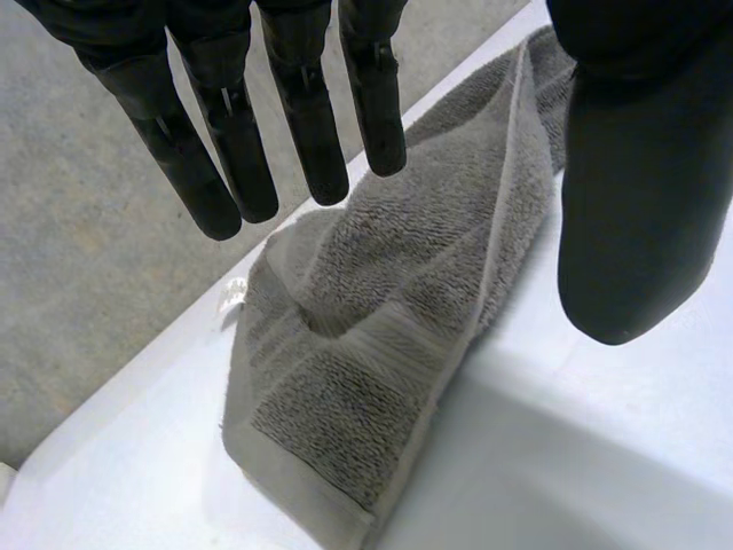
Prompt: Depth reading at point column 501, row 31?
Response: 30.8 inches

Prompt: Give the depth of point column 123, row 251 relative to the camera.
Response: 22.8 inches

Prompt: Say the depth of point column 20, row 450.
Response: 21.9 inches

